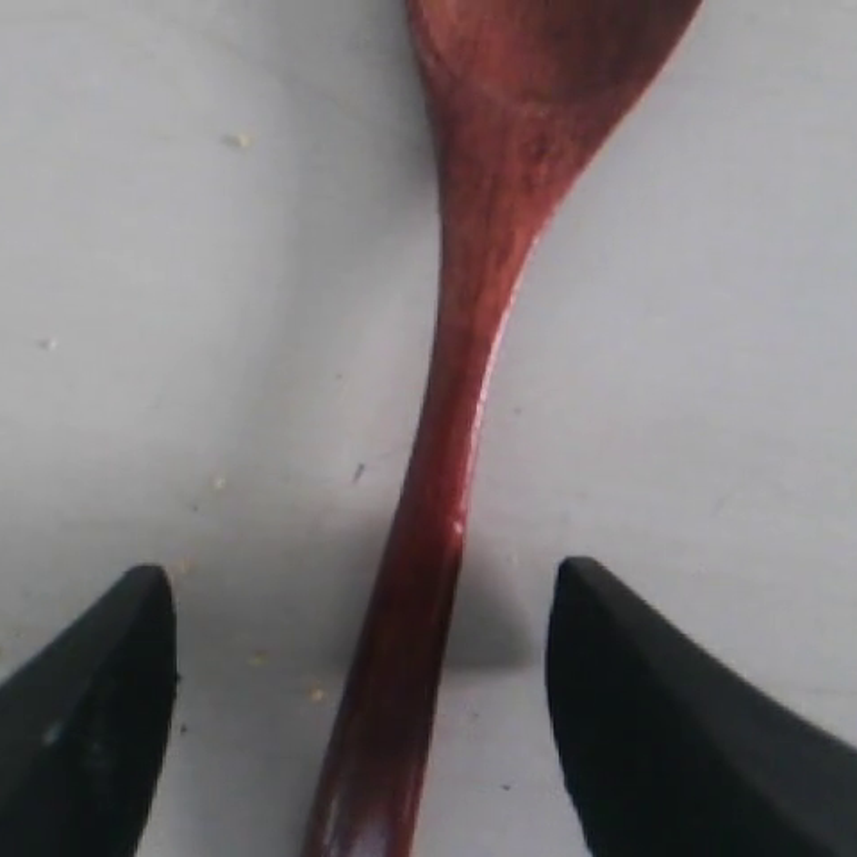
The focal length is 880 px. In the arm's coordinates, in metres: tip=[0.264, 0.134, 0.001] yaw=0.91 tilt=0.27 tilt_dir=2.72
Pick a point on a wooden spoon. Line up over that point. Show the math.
Wooden spoon: pixel (531, 81)
Spot straight below the gripper: (359, 619)
Gap right in the image ≈ 0.020 m
Gap up in the image ≈ 0.072 m
Image right, in the arm's axes = (cos(yaw), sin(yaw)) = (cos(0.91), sin(0.91)) = (0.614, 0.790)
Image up, in the arm's axes = (-sin(yaw), cos(yaw)) = (-0.790, 0.614)
Move = gap right × image right + gap up × image up = 0.020 × (0.614, 0.790) + 0.072 × (-0.790, 0.614) = (-0.045, 0.060) m
Goal = tip + move = (0.264, 0.134) + (-0.045, 0.060) = (0.219, 0.194) m
Distance to move = √((-0.045)² + 0.060²) = 0.075 m
Lined up already (within 0.02 m)? 0.075 ≥ 0.02, so no
